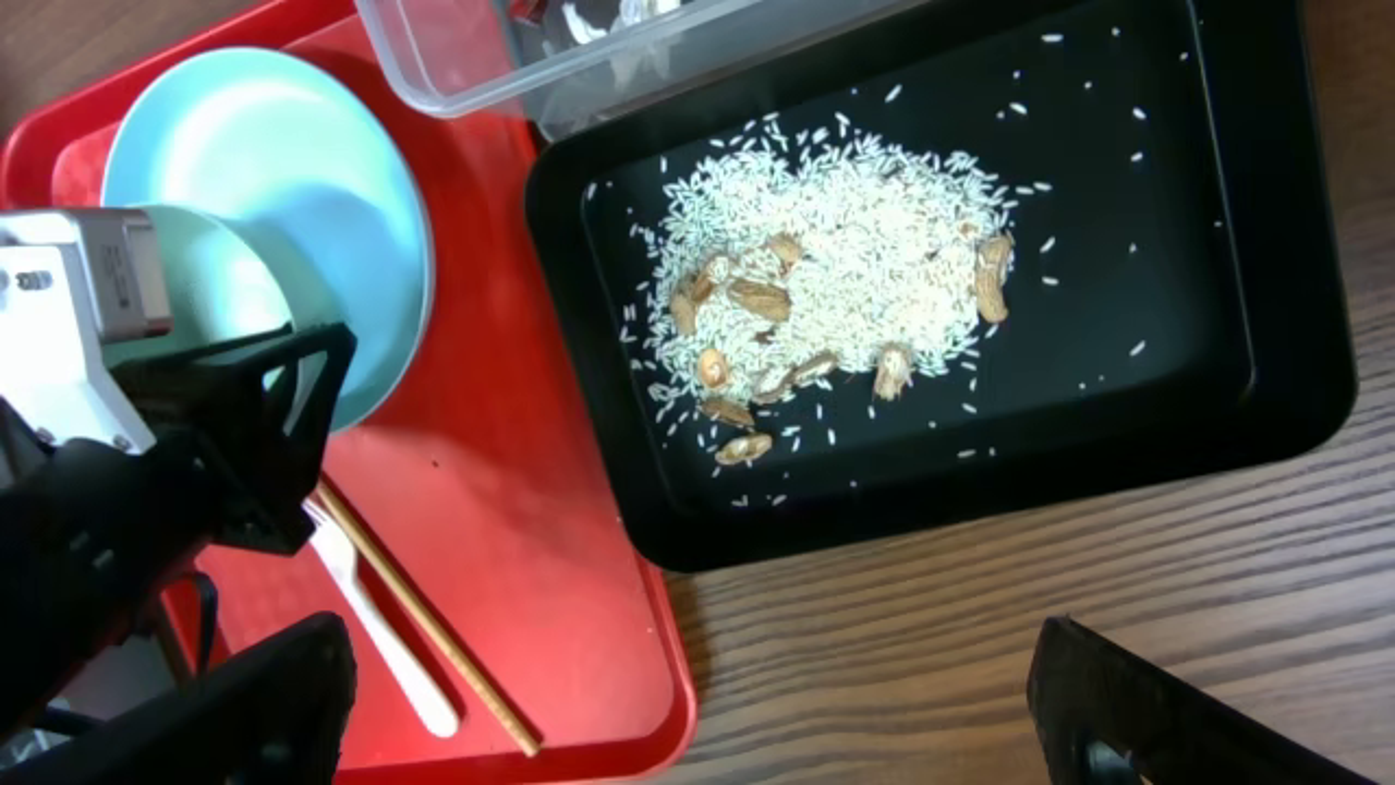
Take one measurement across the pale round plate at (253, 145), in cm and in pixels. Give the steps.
Physical size: about 17.1 cm
Edges: (158, 81), (422, 338)
Size in pixels = sqrt((422 - 158)^2 + (338 - 81)^2) = 368 px
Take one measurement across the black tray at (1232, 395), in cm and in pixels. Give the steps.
Physical size: about 27.3 cm
Edges: (564, 335), (1324, 188)
Size in pixels = sqrt((1324 - 564)^2 + (335 - 188)^2) = 774 px
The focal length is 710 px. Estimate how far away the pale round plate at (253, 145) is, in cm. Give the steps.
Distance from the camera = focal length * physical size / size in pixels = 710 * 17.1 / 368 = 33.0 cm
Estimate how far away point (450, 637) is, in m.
0.383
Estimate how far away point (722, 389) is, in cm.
32.0
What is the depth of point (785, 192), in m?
0.296
